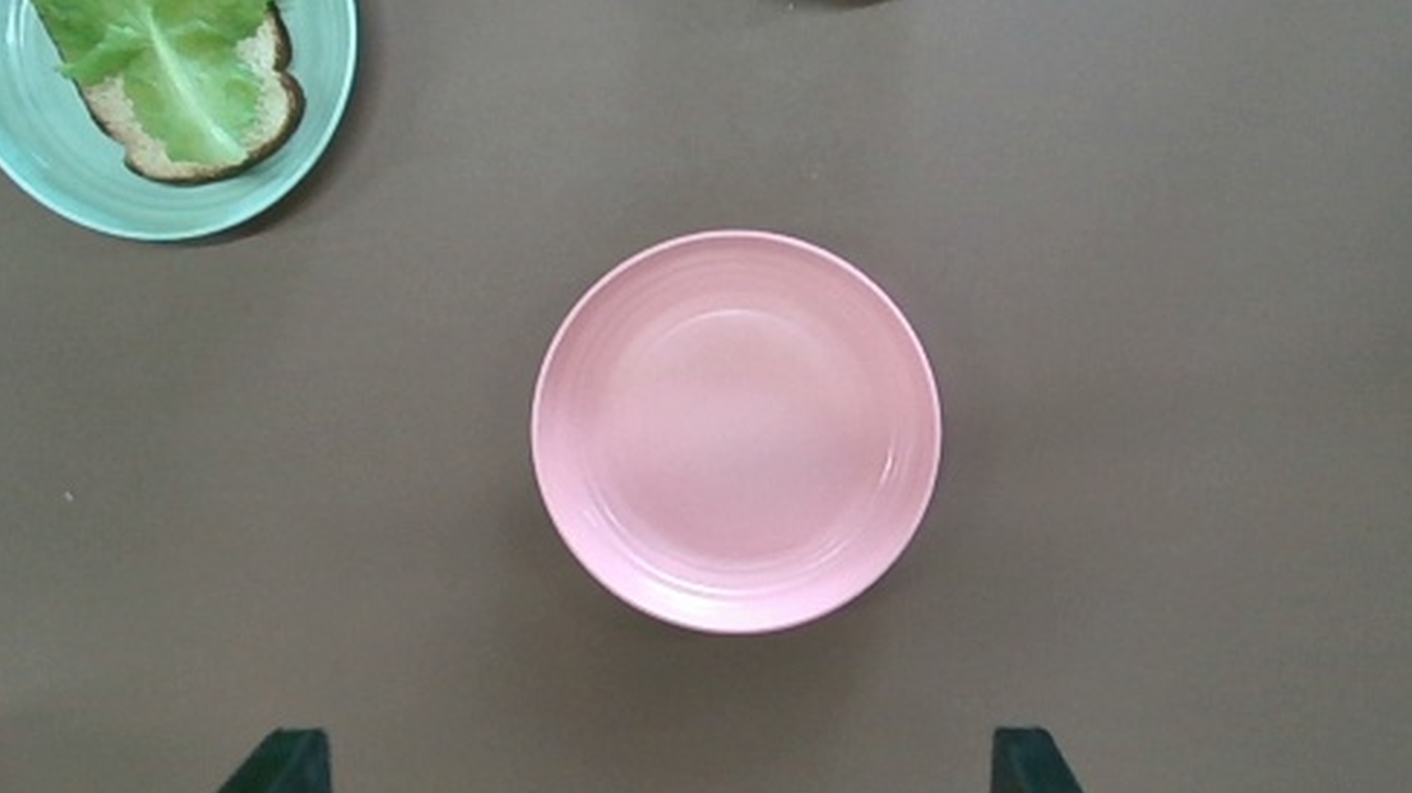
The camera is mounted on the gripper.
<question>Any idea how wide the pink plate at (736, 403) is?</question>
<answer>About 7.8in, judging by the image.</answer>
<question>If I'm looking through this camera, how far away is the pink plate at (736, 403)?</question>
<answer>22.3in.</answer>
